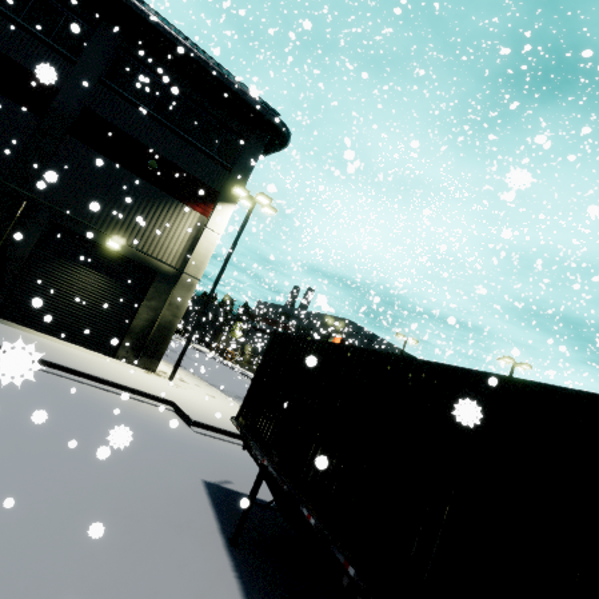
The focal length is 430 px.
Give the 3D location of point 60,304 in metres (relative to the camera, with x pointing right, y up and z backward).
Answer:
(-10.37, -0.14, -18.33)

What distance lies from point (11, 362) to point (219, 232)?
20.4 metres

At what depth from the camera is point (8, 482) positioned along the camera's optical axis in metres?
6.02

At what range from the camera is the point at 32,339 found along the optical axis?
1545cm

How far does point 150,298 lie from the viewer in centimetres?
2008

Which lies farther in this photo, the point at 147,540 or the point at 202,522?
the point at 202,522

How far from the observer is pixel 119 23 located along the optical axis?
1782 cm

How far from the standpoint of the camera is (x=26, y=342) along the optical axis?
14463 mm

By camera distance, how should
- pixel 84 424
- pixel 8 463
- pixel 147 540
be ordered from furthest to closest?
pixel 84 424 → pixel 8 463 → pixel 147 540

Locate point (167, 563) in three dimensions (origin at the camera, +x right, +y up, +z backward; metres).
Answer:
(-1.76, -3.46, -5.83)

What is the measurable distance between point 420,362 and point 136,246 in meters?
17.4

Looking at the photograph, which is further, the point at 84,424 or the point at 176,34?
the point at 176,34

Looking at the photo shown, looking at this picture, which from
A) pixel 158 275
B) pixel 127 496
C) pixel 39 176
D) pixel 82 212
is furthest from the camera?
pixel 158 275

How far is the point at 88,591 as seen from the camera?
4630mm

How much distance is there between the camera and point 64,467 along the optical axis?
284 inches

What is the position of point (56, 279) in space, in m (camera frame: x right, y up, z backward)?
(-10.47, 0.94, -18.13)

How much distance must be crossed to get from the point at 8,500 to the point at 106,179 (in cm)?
1617

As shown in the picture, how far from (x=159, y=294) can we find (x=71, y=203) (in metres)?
5.47

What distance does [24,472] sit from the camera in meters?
6.46

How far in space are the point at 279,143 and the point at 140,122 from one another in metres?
7.04

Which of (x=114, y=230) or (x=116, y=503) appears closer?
(x=116, y=503)

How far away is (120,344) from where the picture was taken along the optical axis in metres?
19.6

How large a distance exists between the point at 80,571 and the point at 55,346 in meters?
13.2
